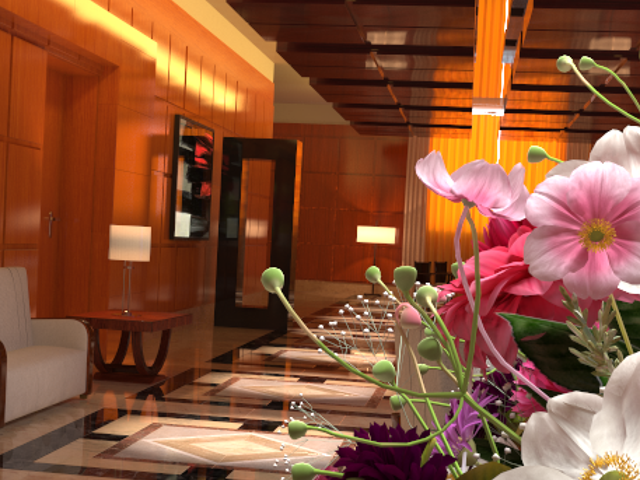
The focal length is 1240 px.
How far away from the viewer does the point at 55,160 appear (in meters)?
11.4

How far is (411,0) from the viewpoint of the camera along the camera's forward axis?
1080 cm

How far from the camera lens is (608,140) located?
0.56 m

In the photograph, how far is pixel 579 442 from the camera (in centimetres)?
38

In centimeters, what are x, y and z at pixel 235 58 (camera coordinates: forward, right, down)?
(1791, -122, -261)

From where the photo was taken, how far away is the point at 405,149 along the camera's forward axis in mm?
27584

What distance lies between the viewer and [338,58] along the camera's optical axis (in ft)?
46.4

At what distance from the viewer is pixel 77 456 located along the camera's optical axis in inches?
262

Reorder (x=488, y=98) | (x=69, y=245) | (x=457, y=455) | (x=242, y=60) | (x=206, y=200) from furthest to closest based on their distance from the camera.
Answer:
(x=488, y=98) > (x=242, y=60) > (x=206, y=200) > (x=69, y=245) > (x=457, y=455)

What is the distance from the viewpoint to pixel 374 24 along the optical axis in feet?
38.8

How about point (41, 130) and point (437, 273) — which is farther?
point (437, 273)

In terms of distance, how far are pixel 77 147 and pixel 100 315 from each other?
2.20 metres

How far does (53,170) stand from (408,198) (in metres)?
16.7

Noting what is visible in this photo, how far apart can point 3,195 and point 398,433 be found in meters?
8.98

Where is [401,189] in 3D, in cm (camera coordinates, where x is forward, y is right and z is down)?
(2759, 178, -110)

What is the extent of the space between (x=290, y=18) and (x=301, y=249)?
16296mm

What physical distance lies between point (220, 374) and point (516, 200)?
10.6 meters

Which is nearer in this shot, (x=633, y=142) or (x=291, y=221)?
(x=633, y=142)

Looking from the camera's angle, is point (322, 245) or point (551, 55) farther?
point (322, 245)

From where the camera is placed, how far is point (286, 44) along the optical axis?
45.4 ft

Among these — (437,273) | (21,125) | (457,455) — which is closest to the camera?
(457,455)

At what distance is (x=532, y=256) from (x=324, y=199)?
27.4 metres

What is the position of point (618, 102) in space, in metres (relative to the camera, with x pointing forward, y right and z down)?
(17.23, 4.05, -1.86)
